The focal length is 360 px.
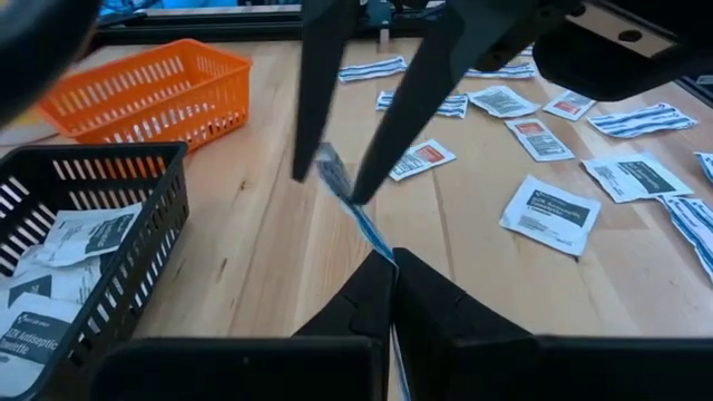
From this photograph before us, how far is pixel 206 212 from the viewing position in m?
0.26

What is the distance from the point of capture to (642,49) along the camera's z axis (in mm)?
114

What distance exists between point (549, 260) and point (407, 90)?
172 millimetres

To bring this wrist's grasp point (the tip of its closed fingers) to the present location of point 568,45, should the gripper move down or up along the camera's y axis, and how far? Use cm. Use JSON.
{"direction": "up", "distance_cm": 7.7}

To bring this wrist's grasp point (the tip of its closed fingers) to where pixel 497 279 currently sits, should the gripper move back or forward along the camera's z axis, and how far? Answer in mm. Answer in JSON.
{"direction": "forward", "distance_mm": 100}

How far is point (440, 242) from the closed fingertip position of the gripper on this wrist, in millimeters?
129

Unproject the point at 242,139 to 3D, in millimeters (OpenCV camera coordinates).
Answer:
(-106, -59, 329)

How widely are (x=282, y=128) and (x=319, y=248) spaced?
15.6 centimetres

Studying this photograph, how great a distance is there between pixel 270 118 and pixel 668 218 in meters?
0.33

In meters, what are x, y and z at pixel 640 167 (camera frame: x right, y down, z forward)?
(0.219, -0.028, 0.278)

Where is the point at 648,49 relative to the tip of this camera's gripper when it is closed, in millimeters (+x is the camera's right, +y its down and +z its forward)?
(82, -68, 3)

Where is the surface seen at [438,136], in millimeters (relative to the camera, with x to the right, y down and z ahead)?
(71, -60, 323)

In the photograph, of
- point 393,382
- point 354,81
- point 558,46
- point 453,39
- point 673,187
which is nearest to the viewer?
point 453,39

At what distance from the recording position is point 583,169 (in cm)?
28.0

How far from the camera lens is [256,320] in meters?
0.20

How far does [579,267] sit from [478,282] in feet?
0.21

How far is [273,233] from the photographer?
0.24 metres

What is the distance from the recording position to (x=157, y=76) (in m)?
0.36

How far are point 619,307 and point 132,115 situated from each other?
32.8 centimetres

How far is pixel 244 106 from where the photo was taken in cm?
33.3

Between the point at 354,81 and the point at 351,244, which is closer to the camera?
the point at 351,244

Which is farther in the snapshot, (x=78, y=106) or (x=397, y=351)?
(x=78, y=106)

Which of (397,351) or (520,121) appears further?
(520,121)

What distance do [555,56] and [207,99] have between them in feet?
0.85

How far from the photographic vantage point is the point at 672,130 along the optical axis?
31.6 centimetres

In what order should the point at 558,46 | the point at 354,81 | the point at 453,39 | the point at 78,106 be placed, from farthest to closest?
1. the point at 354,81
2. the point at 78,106
3. the point at 558,46
4. the point at 453,39

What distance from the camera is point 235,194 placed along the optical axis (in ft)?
0.90
